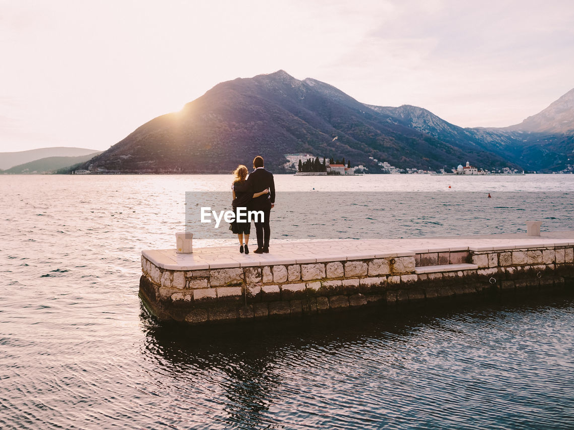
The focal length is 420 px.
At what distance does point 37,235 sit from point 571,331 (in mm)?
31381

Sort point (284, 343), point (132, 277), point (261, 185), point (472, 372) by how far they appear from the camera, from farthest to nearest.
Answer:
point (132, 277) → point (261, 185) → point (284, 343) → point (472, 372)

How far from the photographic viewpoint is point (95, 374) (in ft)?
25.3

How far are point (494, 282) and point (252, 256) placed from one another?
7312 mm

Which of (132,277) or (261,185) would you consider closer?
(261,185)

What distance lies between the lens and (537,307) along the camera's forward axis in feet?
38.3

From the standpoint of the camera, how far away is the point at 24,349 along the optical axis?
29.8 ft

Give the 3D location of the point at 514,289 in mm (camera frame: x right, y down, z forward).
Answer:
(6883, 2246, 12853)

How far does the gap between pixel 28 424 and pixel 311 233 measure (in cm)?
2441

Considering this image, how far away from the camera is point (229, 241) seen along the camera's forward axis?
78.7 feet

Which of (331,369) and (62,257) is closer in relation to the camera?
(331,369)

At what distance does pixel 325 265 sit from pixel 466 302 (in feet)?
14.9

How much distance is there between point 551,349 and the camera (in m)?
8.69

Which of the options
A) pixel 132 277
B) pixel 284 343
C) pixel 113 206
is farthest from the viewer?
pixel 113 206

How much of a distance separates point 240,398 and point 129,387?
2.01m

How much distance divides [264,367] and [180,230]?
24677mm

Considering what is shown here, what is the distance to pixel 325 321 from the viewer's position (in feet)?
34.0

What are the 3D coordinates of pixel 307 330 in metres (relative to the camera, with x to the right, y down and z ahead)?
(0.47, 2.69, 9.84)

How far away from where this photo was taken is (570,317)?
1071cm

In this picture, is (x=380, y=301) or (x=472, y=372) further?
(x=380, y=301)

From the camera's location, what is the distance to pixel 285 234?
2859 cm

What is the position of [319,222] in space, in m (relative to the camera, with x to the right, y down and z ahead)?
(2.94, 0.65, 38.54)

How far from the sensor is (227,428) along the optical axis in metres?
5.96
